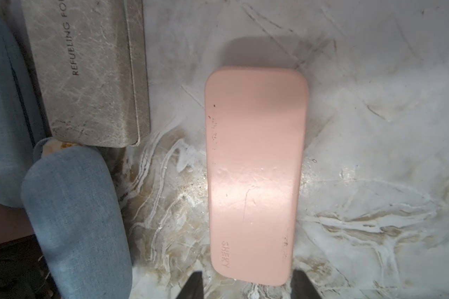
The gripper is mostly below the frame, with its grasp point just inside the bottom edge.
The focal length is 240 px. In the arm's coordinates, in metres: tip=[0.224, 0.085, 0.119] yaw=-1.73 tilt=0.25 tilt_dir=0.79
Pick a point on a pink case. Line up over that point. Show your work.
Pink case: pixel (254, 99)
Where the gripper would land: (273, 189)
Gap right in the image ~ -0.014 m
Gap up in the image ~ 0.060 m
Image right, in the arm's axes = (cos(yaw), sin(yaw)) = (cos(-1.73), sin(-1.73)) = (-0.159, -0.987)
Image up, in the arm's axes = (-sin(yaw), cos(yaw)) = (0.987, -0.159)
Move = gap right * image right + gap up * image up = -0.014 * (-0.159, -0.987) + 0.060 * (0.987, -0.159) = (0.061, 0.004) m
Target = tip + move = (0.224, 0.085) + (0.061, 0.004) = (0.285, 0.089) m
Distance to move = sqrt(0.061**2 + 0.004**2) = 0.061 m
Lined up already (within 0.02 m)? 0.061 >= 0.02, so no
